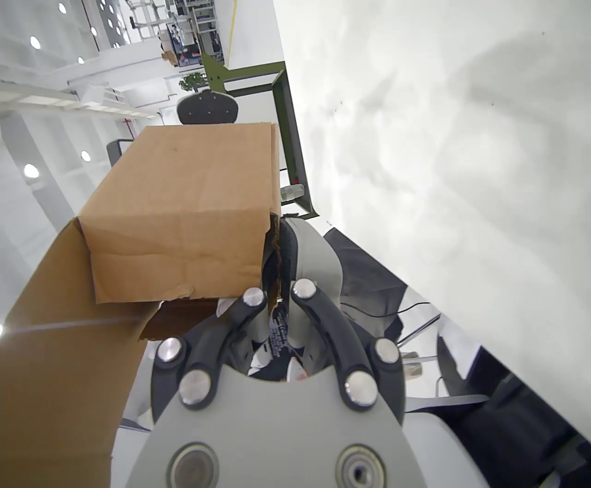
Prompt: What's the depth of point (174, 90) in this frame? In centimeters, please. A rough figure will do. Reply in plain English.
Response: In this image, the depth of point (174, 90) is roughly 507 cm.

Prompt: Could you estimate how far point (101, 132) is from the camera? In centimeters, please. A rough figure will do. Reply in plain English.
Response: The z-distance from the camera to point (101, 132) is 489 cm.

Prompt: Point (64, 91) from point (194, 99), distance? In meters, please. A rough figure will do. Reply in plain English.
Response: Straight-line distance, point (64, 91) to point (194, 99): 5.81 m.

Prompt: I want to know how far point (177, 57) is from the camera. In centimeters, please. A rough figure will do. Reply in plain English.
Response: Point (177, 57) lies at roughly 422 cm from the camera.

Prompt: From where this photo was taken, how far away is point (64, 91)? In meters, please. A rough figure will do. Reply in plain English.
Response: From the lens, point (64, 91) is about 3.71 m away.

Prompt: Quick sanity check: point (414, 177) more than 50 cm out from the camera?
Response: no

